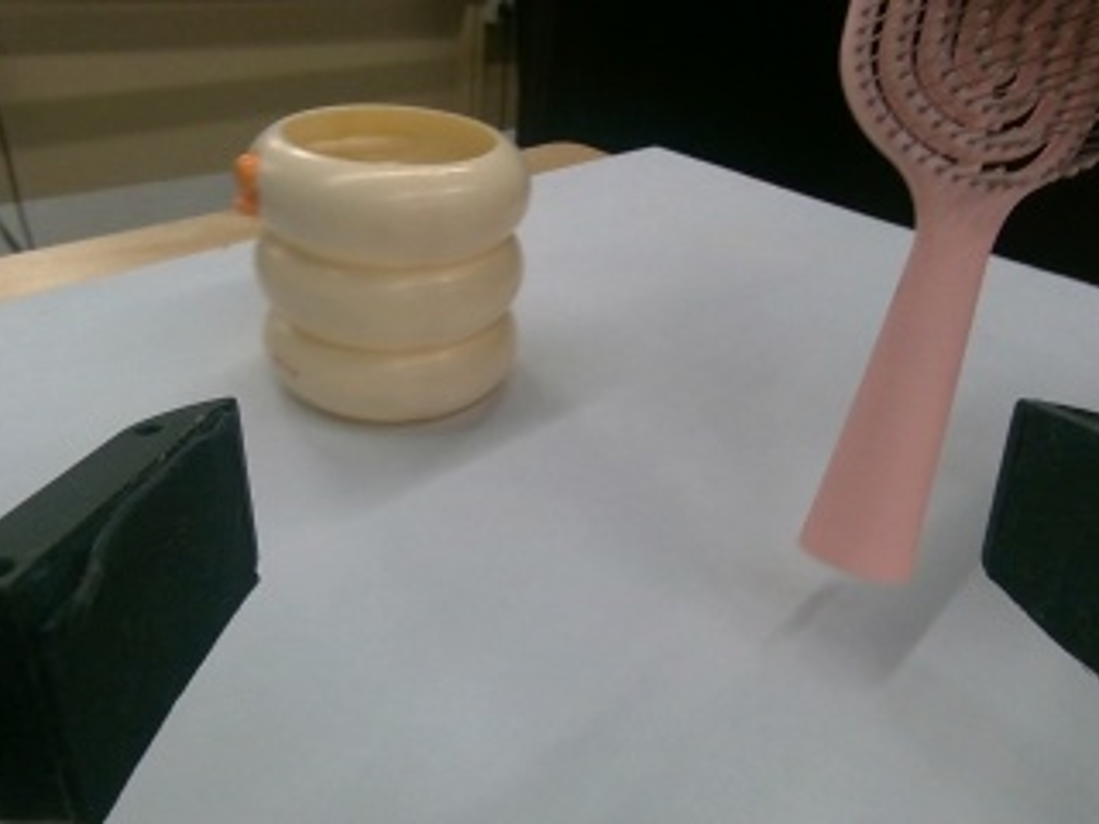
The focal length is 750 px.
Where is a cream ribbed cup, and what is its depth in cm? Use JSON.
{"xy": [389, 180], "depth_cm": 24.0}
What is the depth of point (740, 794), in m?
0.185
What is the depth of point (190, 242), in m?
0.455
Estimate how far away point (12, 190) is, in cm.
129.0
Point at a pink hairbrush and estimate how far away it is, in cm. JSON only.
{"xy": [997, 87], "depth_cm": 17.9}
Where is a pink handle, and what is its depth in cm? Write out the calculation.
Location: (870, 506)
Opposite edges: (852, 570), (949, 209)
Size in the image = sqrt((949 - 852)^2 + (570 - 209)^2) = 374 px
Actual size ≈ 10.0 cm
Depth = focal length * actual size / size in the image = 750 * 10.0 / 374 = 20.1 cm
